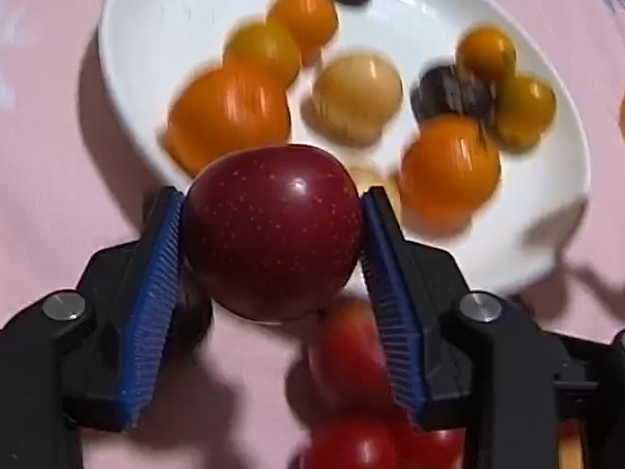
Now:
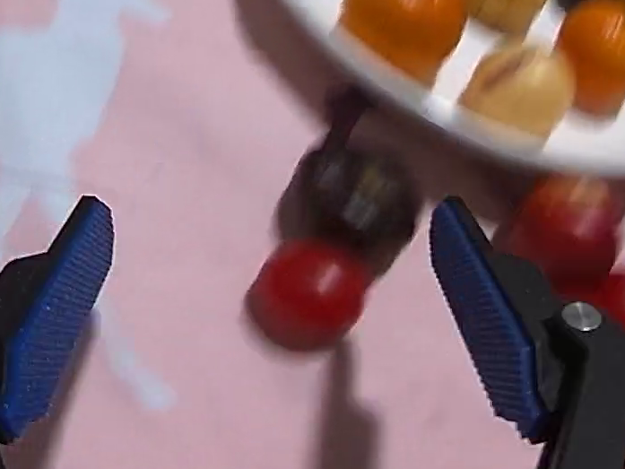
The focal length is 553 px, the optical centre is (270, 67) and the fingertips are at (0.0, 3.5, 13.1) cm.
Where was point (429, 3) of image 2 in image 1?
[255, 115]
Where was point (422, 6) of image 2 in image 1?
[246, 118]
